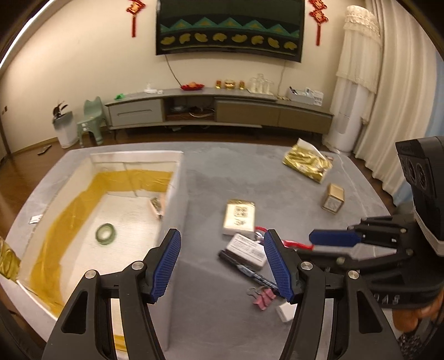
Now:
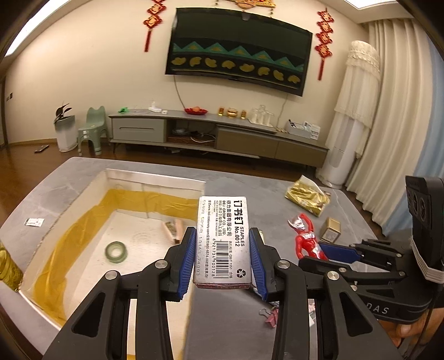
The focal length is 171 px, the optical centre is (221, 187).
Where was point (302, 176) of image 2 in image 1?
[300, 140]
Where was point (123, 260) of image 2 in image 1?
[112, 241]
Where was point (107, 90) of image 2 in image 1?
[100, 80]
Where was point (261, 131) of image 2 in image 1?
[261, 100]
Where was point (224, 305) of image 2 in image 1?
[209, 283]
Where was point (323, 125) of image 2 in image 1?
[326, 90]
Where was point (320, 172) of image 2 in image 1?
[326, 139]
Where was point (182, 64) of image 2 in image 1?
[172, 42]
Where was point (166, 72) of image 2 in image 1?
[157, 53]
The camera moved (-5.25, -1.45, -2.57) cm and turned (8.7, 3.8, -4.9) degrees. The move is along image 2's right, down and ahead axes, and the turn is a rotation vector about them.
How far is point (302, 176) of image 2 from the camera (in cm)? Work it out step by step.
Match in image 1: (300, 140)
Lens distortion: too large to triangulate
Estimated depth ≈ 50.7 cm
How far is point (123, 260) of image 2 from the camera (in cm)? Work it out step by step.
Match in image 1: (112, 241)
Lens distortion: too large to triangulate
Estimated depth ≈ 26.4 cm
